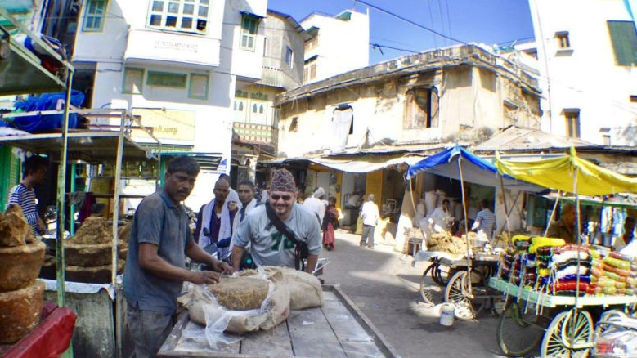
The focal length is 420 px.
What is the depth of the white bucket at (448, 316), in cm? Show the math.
Edge pixels: (447, 303), (447, 326)
True span ≈ 35.2 cm
Span in pixels = 326 - 303 = 23 px
Depth = focal length * true span / span in pixels = 420 * 35.2 / 23 = 642.8 cm
